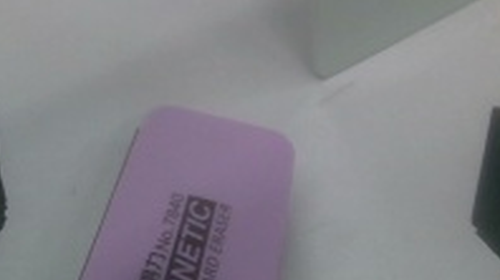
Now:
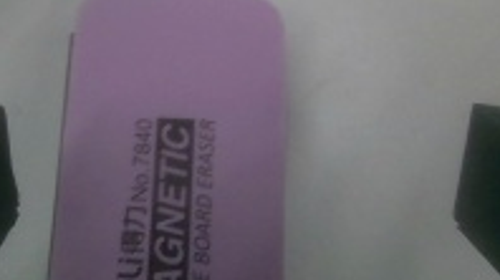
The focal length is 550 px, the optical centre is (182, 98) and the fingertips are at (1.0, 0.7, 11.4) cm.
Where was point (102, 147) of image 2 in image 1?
[141, 206]
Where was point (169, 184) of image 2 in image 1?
[187, 243]
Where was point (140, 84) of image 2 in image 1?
[180, 169]
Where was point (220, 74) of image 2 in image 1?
[242, 175]
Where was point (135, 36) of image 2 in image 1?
[183, 137]
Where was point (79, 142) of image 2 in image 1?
[125, 199]
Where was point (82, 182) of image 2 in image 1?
[119, 227]
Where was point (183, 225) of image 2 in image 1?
[192, 276]
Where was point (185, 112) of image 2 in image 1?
[210, 195]
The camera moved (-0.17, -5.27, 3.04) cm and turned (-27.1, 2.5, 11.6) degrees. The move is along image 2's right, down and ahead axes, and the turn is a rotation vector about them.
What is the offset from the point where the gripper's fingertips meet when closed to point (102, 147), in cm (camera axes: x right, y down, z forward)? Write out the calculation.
In image 1: (141, 206)
Lens distortion: small
Without the rotation = (141, 206) rotated by (27.1, -2.5, -11.6) degrees = (112, -49)
Shift in y = -49 - 147 = -196 px
Pixels from centre = -49 - 98 = -147 px
Depth = (focal length · move down - pixels from centre · move ahead) / shift = (550 · (-5.27) - (-147) · 3.04) / (-196) = (-2898.5 - (-446.88)) / (-196) = -2451.62 / (-196) = 12.5 cm
Right of the camera = (x - centre x) · depth / focal length = (102 - 182) · 12.5 / 550 = -1.8 cm
Down from the camera = (y - centre y) · depth / focal length = (147 - 98) · 12.5 / 550 = 1.1 cm
Offset = (right, down, depth) - fingertips = (-1.8, 1.1, 12.5) - (1.0, 0.7, 11.4) = (-2.8, 0.4, 1.1) cm
If I closed now, would that point be between the fingertips? maybe
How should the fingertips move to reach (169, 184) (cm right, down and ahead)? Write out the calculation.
In image 1: (187, 243)
Lens distortion: small
Without the rotation = (187, 243) rotated by (27.1, -2.5, -11.6) degrees = (165, -22)
Shift in y = -22 - 184 = -206 px
Pixels from centre = -22 - 98 = -120 px
Depth = (focal length · move down - pixels from centre · move ahead) / shift = (550 · (-5.27) - (-120) · 3.04) / (-206) = (-2898.5 - (-364.8)) / (-206) = -2533.7 / (-206) = 12.3 cm
Right of the camera = (x - centre x) · depth / focal length = (169 - 182) · 12.3 / 550 = -0.3 cm
Down from the camera = (y - centre y) · depth / focal length = (184 - 98) · 12.3 / 550 = 1.9 cm
Offset = (right, down, depth) - fingertips = (-0.3, 1.9, 12.3) - (1.0, 0.7, 11.4) = (-1.3, 1.2, 0.9) cm
If I closed now, would that point be between the fingertips? maybe
